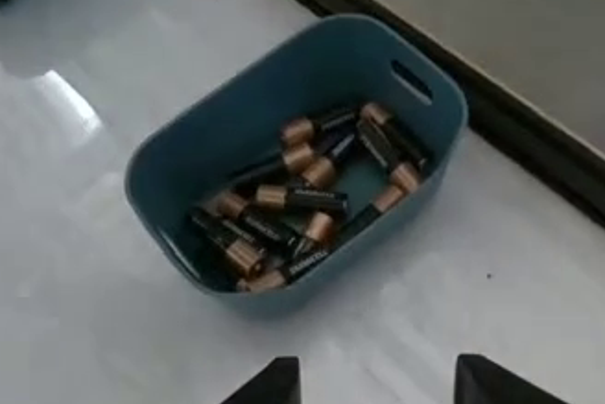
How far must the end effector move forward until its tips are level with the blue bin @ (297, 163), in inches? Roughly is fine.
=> 9in
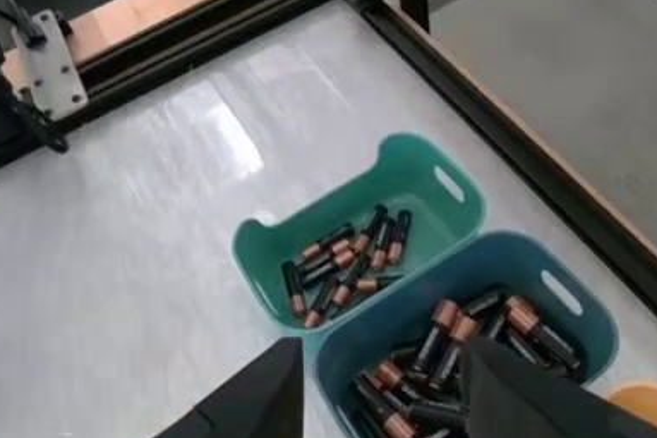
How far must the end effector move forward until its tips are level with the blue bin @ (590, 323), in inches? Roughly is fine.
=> 7in
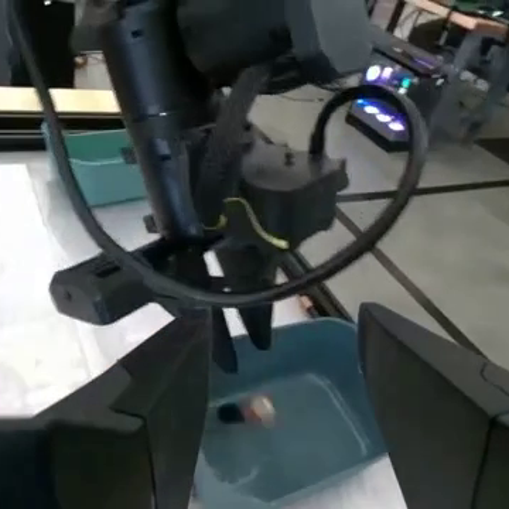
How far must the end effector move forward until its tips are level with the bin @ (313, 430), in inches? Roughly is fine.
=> 7in
